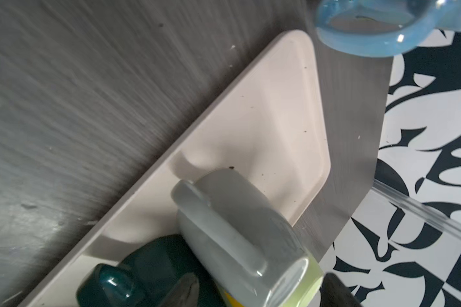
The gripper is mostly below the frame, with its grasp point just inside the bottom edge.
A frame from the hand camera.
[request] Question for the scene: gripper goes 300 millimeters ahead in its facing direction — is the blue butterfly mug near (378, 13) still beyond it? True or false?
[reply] false
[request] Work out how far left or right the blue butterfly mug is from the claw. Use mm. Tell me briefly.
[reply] Maybe 89 millimeters right.
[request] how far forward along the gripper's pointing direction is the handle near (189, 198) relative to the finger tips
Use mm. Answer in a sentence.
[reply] It's 65 millimeters.
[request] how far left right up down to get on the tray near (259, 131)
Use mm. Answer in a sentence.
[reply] Move 4 millimeters right and 15 millimeters up.
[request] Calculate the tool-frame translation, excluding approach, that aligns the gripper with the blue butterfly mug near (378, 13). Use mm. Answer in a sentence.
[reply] Shift 89 millimeters right and 107 millimeters up.
